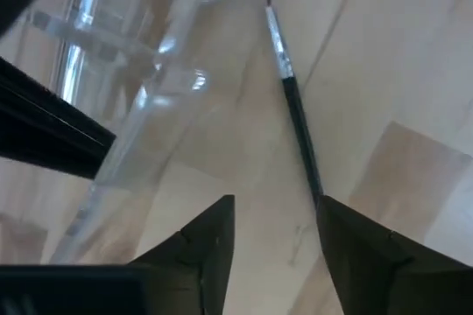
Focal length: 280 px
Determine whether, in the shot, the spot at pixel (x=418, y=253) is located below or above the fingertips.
below
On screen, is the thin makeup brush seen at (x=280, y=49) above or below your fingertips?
above
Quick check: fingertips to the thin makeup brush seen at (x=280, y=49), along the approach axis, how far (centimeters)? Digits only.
3.9
